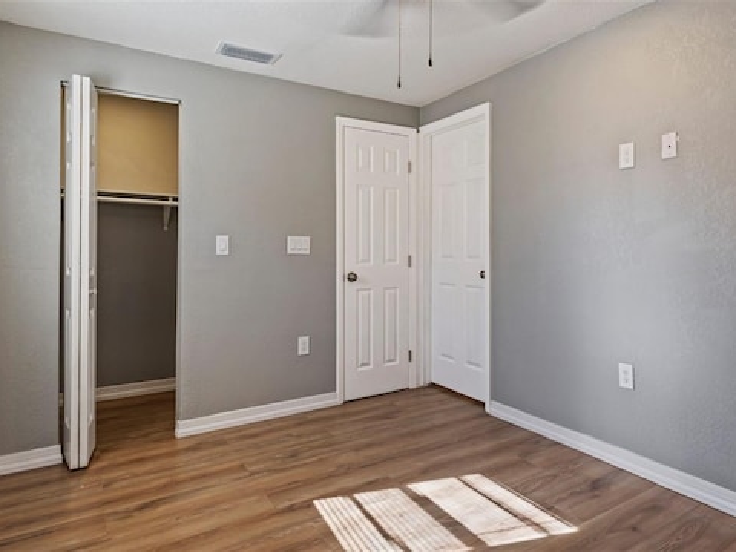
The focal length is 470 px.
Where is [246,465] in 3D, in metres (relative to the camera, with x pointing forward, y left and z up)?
(2.59, 0.64, -1.01)

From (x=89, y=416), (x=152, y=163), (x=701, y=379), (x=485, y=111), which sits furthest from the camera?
(x=152, y=163)

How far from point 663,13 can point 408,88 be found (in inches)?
67.9

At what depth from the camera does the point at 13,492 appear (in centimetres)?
241

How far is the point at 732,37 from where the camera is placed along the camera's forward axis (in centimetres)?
189

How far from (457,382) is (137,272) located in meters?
2.68

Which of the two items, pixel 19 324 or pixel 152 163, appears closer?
pixel 19 324

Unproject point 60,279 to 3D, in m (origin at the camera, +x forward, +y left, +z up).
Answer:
(2.76, 1.67, -0.02)

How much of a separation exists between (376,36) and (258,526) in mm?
2520

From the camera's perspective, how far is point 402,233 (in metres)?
3.81

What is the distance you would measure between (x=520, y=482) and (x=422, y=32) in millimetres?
2427

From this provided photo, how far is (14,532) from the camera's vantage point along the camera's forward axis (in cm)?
206

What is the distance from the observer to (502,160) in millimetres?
3115

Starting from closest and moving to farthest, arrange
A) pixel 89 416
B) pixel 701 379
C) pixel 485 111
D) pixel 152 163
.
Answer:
pixel 701 379, pixel 89 416, pixel 485 111, pixel 152 163

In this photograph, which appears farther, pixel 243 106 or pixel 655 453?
pixel 243 106

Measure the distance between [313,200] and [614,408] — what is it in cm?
236

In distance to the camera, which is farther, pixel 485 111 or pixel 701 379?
pixel 485 111

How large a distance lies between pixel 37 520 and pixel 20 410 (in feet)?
2.56

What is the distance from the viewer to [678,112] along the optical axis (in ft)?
6.90

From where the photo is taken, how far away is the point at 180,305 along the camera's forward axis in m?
3.10

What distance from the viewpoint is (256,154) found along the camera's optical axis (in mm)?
3276

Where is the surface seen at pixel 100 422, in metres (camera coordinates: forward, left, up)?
(3.33, 1.76, -0.97)

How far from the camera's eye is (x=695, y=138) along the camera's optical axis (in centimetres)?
203
